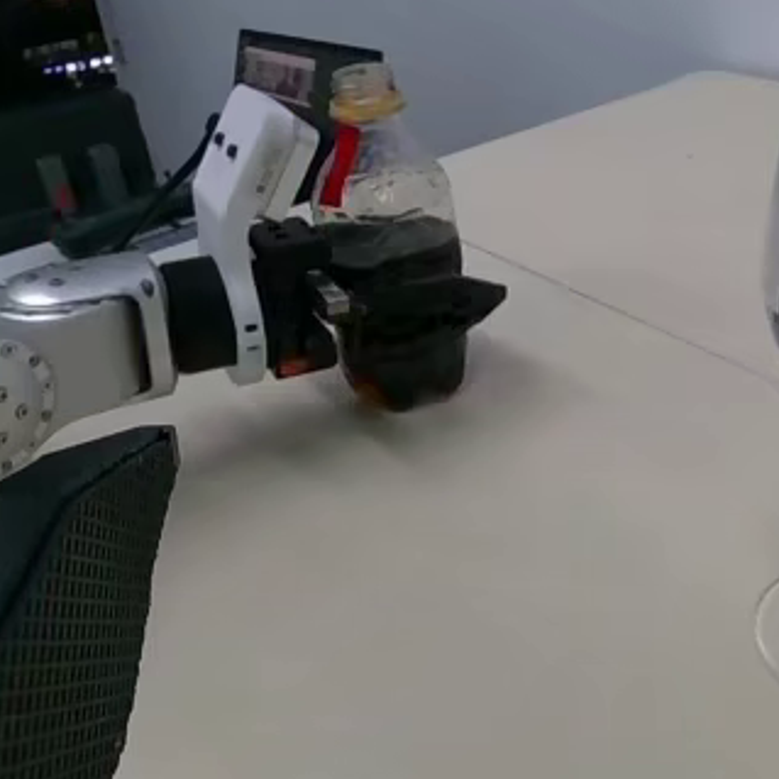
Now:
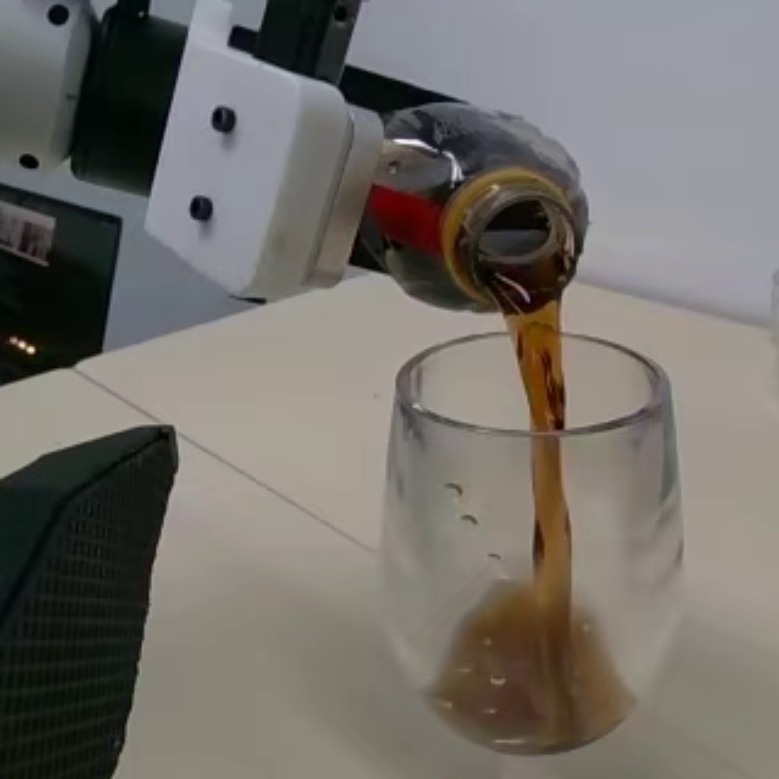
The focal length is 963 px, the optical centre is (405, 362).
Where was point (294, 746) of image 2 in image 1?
[621, 494]
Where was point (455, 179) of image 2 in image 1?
moved
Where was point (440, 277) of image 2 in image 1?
moved
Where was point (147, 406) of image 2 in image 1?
hidden
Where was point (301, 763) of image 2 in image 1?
[630, 507]
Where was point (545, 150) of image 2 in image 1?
moved
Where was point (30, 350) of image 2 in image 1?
hidden
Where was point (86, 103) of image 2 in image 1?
moved
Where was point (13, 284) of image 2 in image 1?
hidden
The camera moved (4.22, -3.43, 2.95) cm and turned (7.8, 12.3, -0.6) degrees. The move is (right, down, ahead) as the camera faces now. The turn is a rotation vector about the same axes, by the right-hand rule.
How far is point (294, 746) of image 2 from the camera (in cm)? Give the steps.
Match in image 1: (621, 494)
Lens distortion: small
With the camera's turn undone = (621, 494) rotated by (-7.8, -12.3, 0.6) degrees = (411, 628)
Disparity in y = 628 - 746 = -118 px
Pixels from centre = 628 - 362 = 266 px
Depth = (focal length * move down - pixels from centre * move ahead) / disparity = (963 * (-3.43) - 266 * 2.95) / (-118) = (-3303.09 - 784.7) / (-118) = -4087.79 / (-118) = 34.6 cm
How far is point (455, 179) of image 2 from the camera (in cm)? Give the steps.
Match in image 1: it moved, so can't triangulate
Depth by eye ~ 21.2 cm
